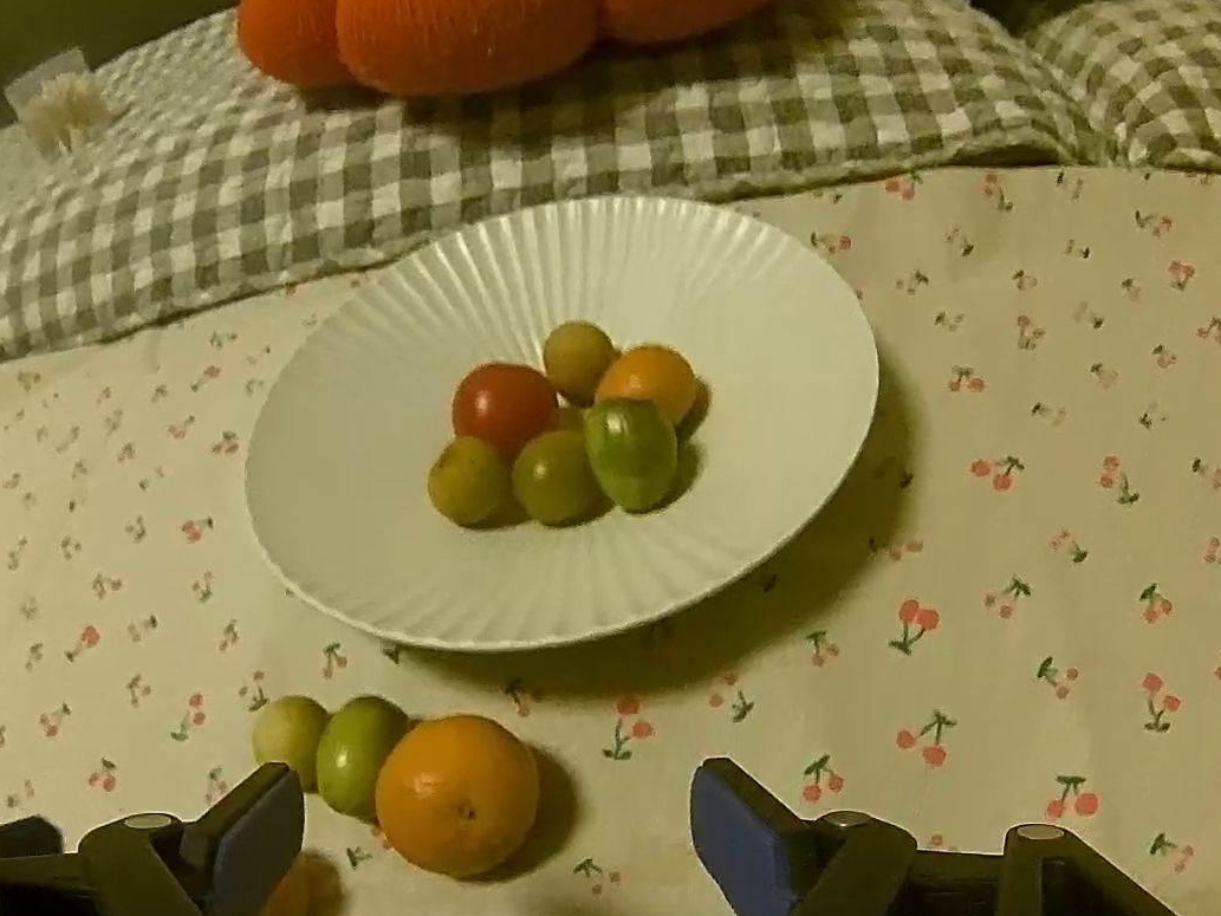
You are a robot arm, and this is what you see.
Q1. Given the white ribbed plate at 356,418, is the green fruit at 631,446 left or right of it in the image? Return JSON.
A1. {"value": "right"}

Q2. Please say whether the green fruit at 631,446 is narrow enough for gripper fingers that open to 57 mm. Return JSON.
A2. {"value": true}

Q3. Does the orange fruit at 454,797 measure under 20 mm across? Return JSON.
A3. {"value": false}

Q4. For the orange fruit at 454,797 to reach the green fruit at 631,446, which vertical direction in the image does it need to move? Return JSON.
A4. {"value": "up"}

